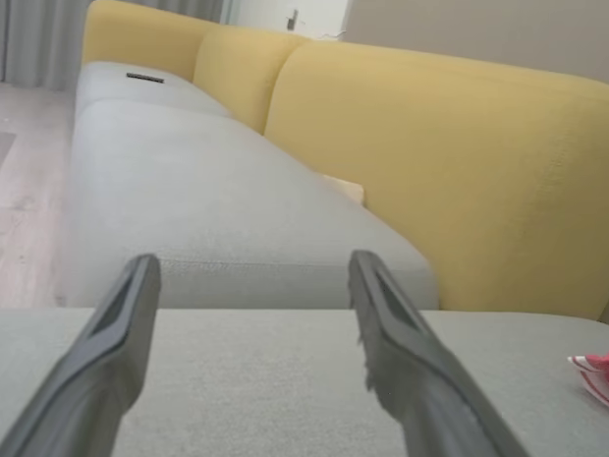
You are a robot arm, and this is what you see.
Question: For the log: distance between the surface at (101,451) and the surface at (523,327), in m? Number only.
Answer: 0.604

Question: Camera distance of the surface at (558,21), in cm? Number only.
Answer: 109.1

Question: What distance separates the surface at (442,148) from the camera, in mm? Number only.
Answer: 918

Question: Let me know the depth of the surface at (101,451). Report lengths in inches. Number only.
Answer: 2.7

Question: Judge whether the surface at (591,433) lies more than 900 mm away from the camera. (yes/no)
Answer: no

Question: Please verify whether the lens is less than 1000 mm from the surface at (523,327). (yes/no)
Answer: yes

